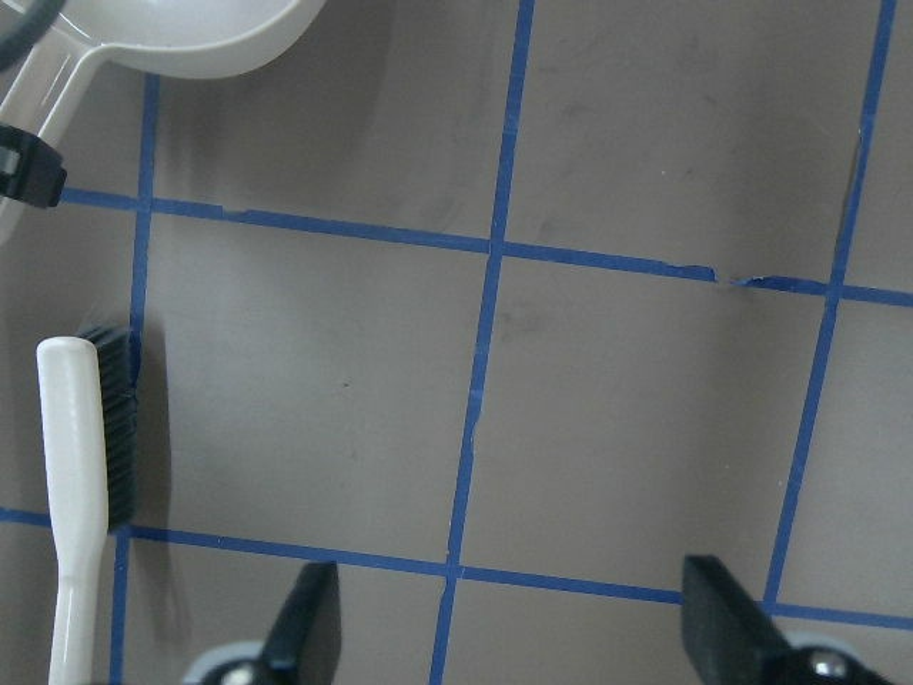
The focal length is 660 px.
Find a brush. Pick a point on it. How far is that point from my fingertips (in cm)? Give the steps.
Where the fingertips would meet: at (509, 585), depth: about 16.0 cm
Brush: at (83, 370), depth: about 41.4 cm
Forward = object depth - fingertip depth = 41.4 - 16.0 = 25.4 cm
Right of the fingertips: about -25.1 cm
Down from the fingertips: about -4.0 cm
Distance = sqrt(forward^2 + right^2 + down^2) = sqrt(25.4^2 + (-25.1)^2 + (-4.0)^2) = 35.9 cm
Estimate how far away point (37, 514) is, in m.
0.485
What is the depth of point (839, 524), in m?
0.477
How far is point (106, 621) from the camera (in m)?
0.495
